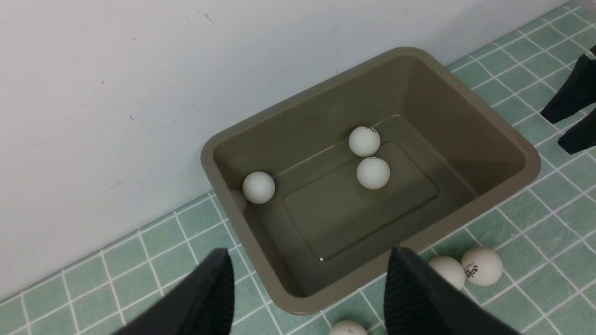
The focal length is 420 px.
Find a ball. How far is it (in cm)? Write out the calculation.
Location: (365, 138)
Opposite edges: (349, 139), (380, 144)
Size in the image = √((380 - 349)² + (144 - 139)²) = 31 px
Real size ≈ 4.0 cm
Depth = focal length × real size / size in the image = 420 × 4.0 / 31 = 54.2 cm
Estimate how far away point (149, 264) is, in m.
0.497
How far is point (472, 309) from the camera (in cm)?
8.4
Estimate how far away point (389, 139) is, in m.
0.564
